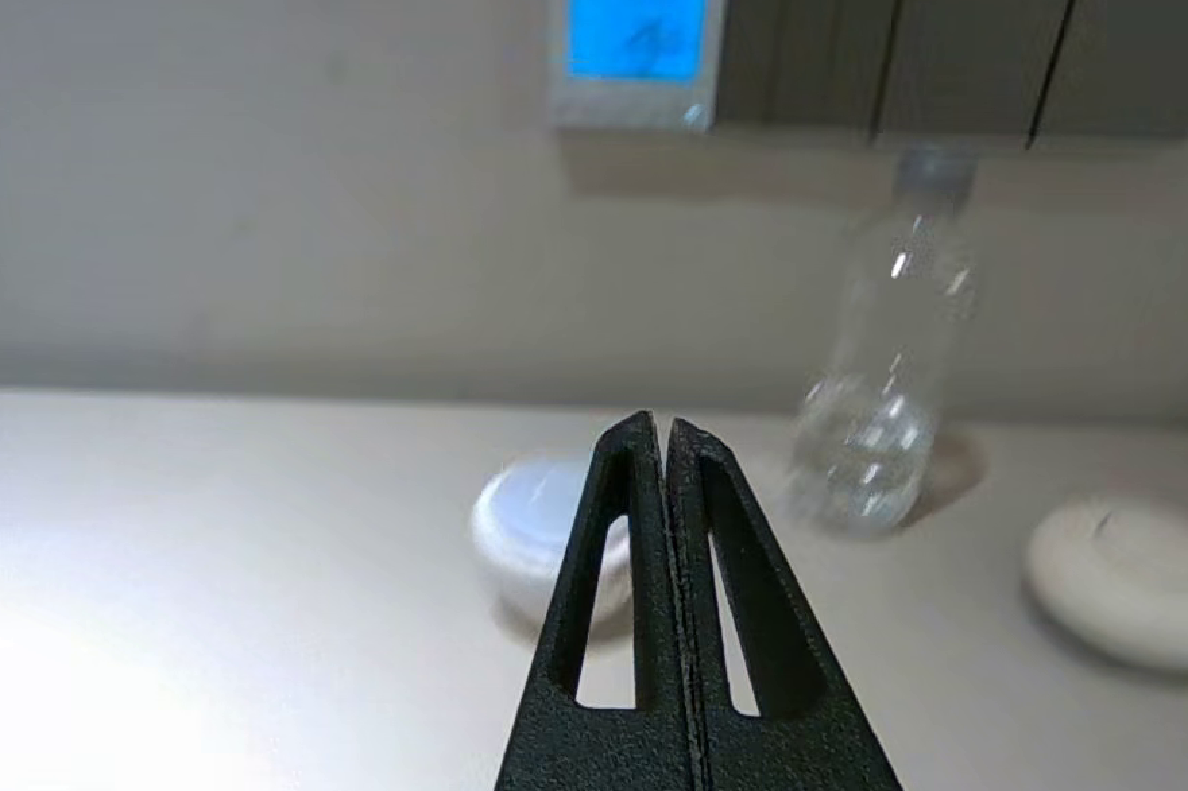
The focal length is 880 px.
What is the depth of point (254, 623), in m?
0.395
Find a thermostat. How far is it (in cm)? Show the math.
Location: (634, 22)
Opposite edges: (551, 50), (719, 54)
Apparent span = √((719 − 551)² + (54 − 50)²) = 168 px
True span ≈ 8.4 cm
Distance from the camera = focal length × true span ÷ apparent span = 880 × 8.4 ÷ 168 = 44.0 cm
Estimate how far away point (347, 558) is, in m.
0.428
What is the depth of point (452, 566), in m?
0.424
